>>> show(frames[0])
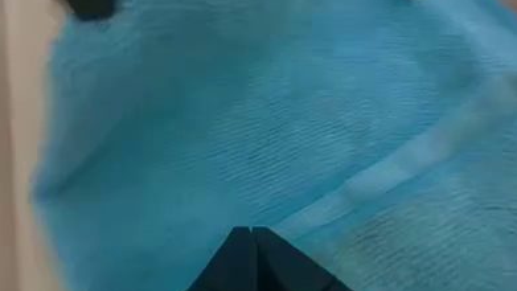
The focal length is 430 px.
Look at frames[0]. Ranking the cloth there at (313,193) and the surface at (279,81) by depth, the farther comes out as the surface at (279,81).
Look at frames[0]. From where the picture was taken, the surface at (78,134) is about 137 mm away.
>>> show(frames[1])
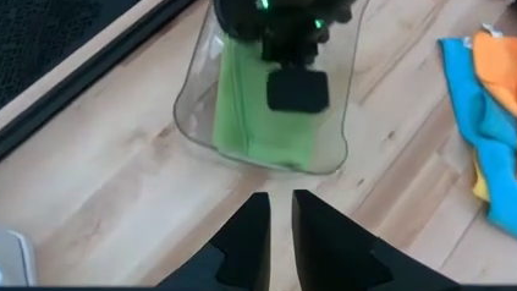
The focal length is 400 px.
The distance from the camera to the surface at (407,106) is 533 mm.
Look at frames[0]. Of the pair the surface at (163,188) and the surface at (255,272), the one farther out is the surface at (163,188).
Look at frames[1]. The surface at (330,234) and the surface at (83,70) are 431 mm apart.
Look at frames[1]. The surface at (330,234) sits 78 mm from the camera.
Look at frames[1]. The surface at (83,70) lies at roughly 439 mm from the camera.
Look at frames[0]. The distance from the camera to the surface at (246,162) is 141 mm.
